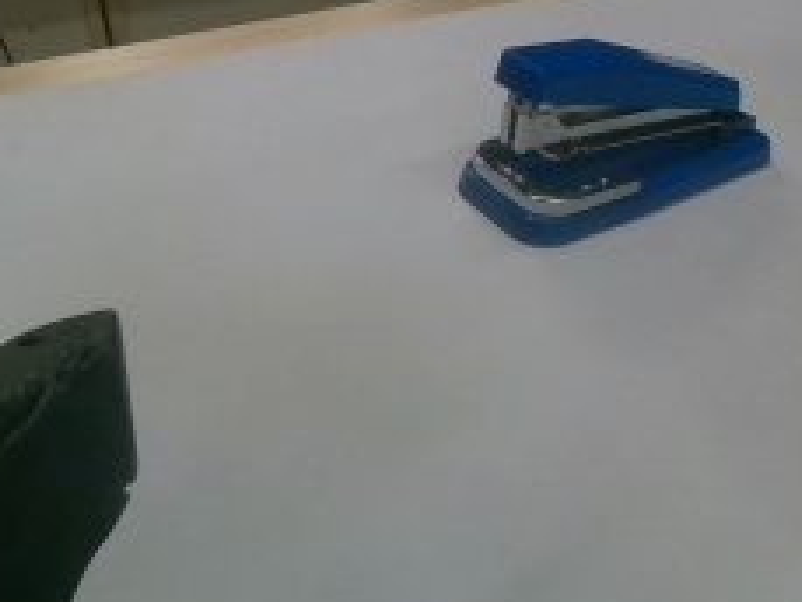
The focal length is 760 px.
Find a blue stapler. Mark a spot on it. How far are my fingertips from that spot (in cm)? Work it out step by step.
Where the fingertips would meet: at (471, 341), depth ≈ 11.4 cm
Blue stapler: at (632, 131), depth ≈ 29.1 cm
Ahead = object depth - fingertip depth = 29.1 - 11.4 = 17.7 cm
Right of the fingertips ≈ 7.7 cm
Down from the fingertips ≈ -6.9 cm
Distance = sqrt(ahead^2 + right^2 + down^2) = sqrt(17.7^2 + 7.7^2 + (-6.9)^2) = 20.5 cm
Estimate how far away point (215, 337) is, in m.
0.232
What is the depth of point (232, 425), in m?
0.205
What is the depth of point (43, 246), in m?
0.267
